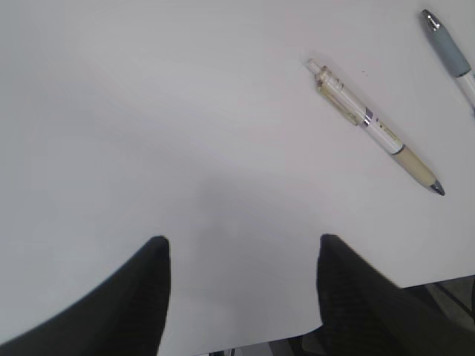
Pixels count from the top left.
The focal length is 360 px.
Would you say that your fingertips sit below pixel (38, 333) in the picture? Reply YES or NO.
NO
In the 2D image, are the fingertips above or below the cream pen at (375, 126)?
below
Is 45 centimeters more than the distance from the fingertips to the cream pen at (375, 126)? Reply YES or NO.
YES
